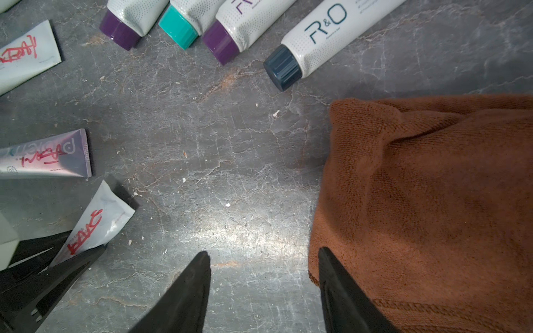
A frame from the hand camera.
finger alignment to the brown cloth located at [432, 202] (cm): right by 11.4 / up by 0.9
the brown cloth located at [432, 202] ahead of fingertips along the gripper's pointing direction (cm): 4.0
